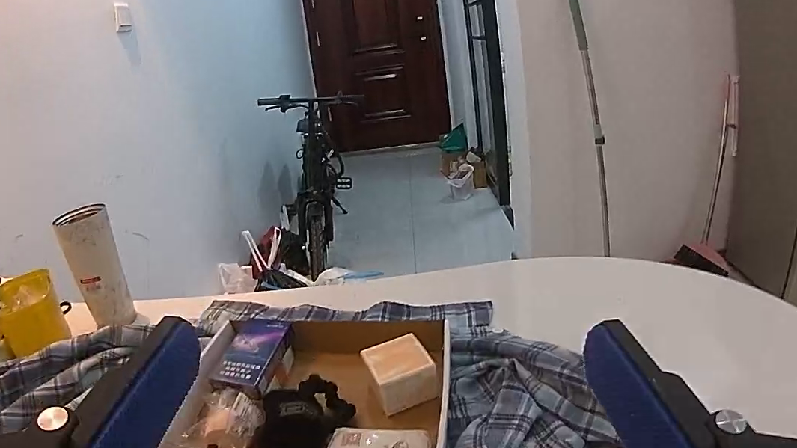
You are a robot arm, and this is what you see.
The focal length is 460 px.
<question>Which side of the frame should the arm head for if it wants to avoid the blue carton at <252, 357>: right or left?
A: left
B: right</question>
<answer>B: right</answer>
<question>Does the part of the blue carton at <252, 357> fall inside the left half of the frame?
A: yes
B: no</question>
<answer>A: yes</answer>
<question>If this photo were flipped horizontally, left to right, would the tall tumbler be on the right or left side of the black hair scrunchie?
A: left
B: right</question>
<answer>B: right</answer>
